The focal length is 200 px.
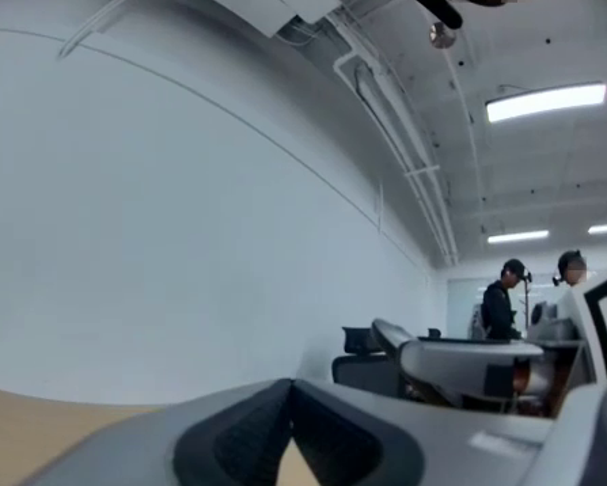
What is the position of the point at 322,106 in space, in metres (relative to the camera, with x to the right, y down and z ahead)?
(0.176, -1.148, 1.624)

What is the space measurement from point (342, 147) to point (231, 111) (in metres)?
1.059

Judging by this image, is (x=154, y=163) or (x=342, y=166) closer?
(x=154, y=163)

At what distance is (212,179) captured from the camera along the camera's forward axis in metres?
0.787

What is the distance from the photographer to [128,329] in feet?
1.502

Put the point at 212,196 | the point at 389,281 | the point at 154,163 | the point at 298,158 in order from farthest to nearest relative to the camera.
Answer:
the point at 389,281 → the point at 298,158 → the point at 212,196 → the point at 154,163

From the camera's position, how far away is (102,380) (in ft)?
1.149

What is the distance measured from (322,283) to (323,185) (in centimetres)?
64.8

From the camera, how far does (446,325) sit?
359.7 centimetres

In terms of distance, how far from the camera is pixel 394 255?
7.222 ft

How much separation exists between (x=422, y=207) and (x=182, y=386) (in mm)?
2805

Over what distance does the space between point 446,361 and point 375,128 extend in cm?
291.5

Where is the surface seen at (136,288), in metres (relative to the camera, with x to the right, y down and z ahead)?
(-0.520, 0.125, 0.507)

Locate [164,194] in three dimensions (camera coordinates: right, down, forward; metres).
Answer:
(-0.478, -0.187, 0.633)

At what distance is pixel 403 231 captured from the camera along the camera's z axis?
8.577 feet

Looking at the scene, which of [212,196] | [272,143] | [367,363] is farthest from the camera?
[272,143]

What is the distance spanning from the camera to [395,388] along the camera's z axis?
0.868 meters

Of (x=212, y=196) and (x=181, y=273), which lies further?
(x=212, y=196)

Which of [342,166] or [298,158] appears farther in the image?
[342,166]

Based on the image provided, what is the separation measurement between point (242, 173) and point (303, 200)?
0.405m

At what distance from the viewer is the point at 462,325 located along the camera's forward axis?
3453 mm

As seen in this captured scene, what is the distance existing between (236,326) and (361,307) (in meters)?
1.068

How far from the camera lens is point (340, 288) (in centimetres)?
132.5
